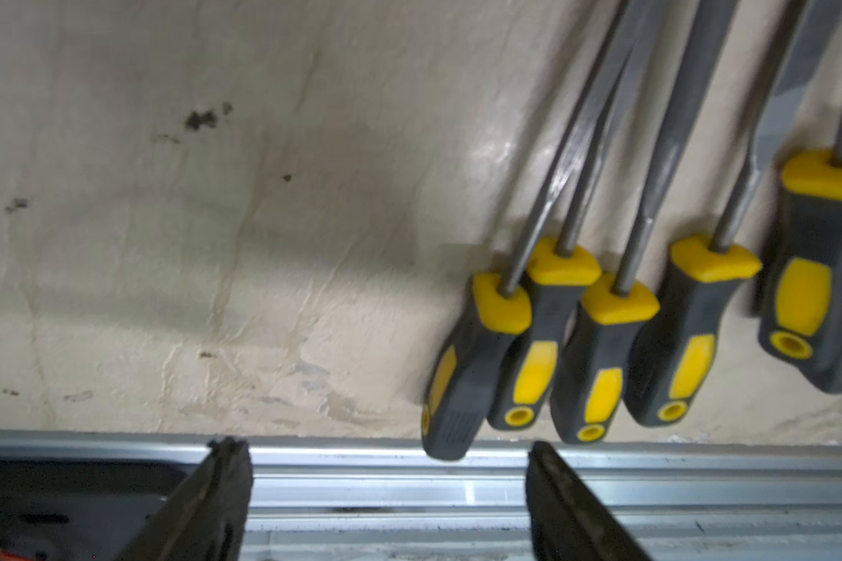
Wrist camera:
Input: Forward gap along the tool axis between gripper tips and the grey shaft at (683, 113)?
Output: About 1.7 cm.
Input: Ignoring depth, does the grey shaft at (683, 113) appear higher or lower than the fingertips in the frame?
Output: Higher.
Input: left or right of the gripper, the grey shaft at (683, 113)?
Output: Right.
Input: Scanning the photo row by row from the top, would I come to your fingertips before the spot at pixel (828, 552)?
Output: Yes.
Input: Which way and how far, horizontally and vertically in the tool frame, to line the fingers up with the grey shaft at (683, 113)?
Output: Right 5.6 cm and up 7.1 cm.
